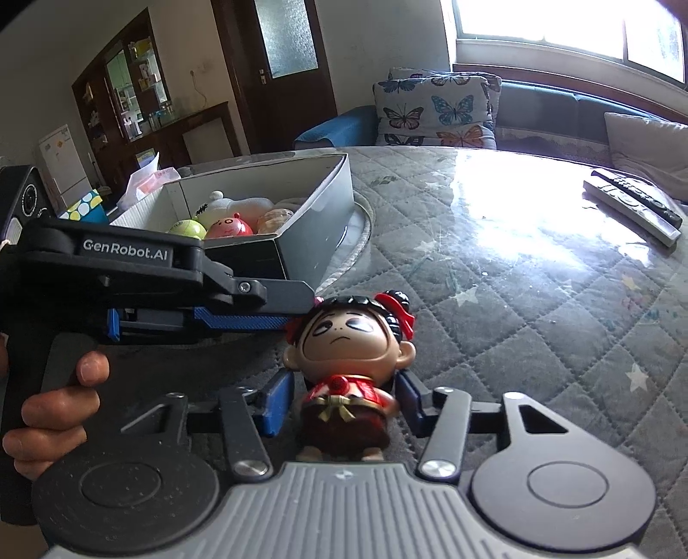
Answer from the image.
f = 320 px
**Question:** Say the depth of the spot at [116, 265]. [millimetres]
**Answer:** Roughly 90 millimetres.

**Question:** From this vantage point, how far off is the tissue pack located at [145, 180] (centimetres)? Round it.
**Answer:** 48 centimetres or so.

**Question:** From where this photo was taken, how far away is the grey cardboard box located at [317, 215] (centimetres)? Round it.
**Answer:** It's 24 centimetres away.

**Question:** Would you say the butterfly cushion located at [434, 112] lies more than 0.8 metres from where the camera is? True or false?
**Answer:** true

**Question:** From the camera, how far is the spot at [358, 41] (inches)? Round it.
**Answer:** About 58 inches from the camera.

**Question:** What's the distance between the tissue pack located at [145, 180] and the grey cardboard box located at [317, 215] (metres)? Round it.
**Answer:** ~0.45 metres

